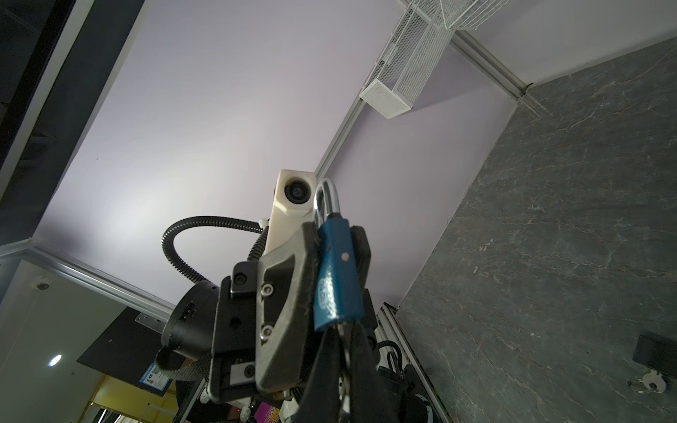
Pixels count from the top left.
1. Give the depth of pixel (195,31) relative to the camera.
Roughly 58.7 cm from the viewpoint.
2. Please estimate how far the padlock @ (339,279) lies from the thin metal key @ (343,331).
I get 1.7 cm.
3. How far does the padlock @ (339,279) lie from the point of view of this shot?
I'd say 8.6 cm.
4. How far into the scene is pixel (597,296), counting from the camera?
The depth is 31.9 cm.
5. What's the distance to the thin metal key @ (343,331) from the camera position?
It's about 8.5 cm away.
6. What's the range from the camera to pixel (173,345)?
Roughly 18.7 cm.
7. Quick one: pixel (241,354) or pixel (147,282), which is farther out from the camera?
Pixel (147,282) is further.
